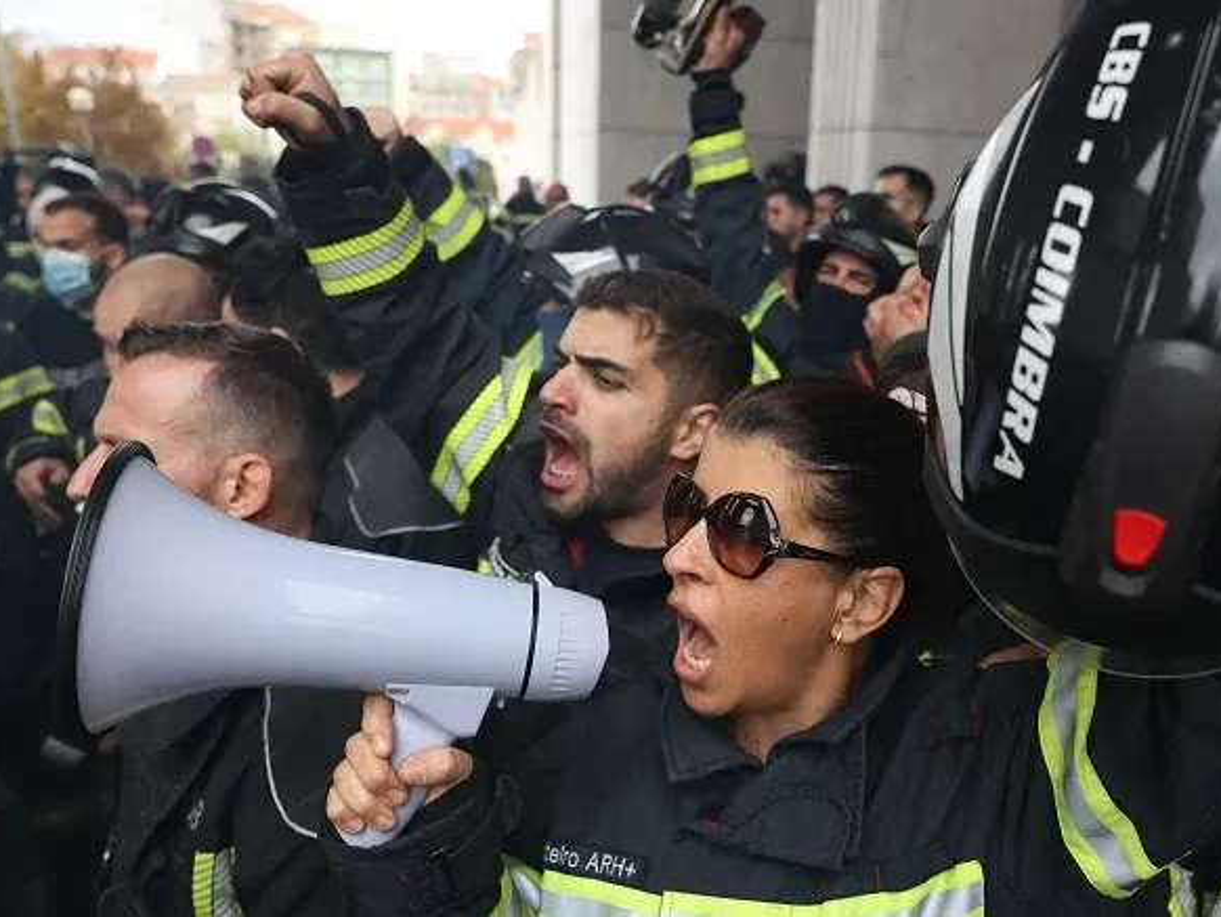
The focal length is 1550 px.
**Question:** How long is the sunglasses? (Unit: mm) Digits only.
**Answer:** 123

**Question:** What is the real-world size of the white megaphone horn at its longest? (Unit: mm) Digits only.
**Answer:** 295

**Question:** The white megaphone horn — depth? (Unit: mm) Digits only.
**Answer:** 837

